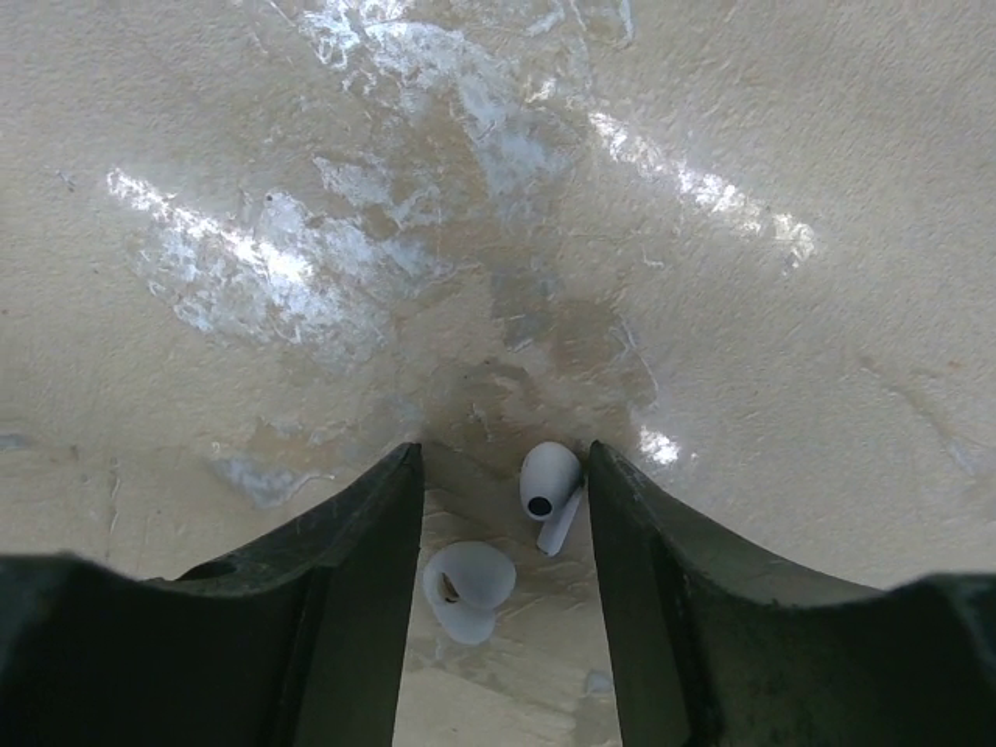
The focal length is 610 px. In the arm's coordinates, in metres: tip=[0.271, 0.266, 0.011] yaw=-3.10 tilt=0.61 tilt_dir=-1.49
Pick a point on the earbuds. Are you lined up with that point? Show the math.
Earbuds: pixel (550, 483)
Going straight down, the gripper lands at: (504, 453)
Gap right in the picture ≈ 0.012 m
Gap up in the picture ≈ -0.005 m
Picture right, in the arm's axes = (cos(yaw), sin(yaw)) = (cos(-3.10), sin(-3.10)) = (-0.999, -0.042)
Picture up, in the arm's axes = (-sin(yaw), cos(yaw)) = (0.042, -0.999)
Move = gap right × picture right + gap up × picture up = 0.012 × (-0.999, -0.042) + (-0.005) × (0.042, -0.999) = (-0.012, 0.004) m
New position = tip + move = (0.271, 0.266) + (-0.012, 0.004) = (0.259, 0.270) m
Length of the move = √((-0.012)² + 0.004²) = 0.013 m
Lined up (within 0.02 m)? 0.013 < 0.02, so yes
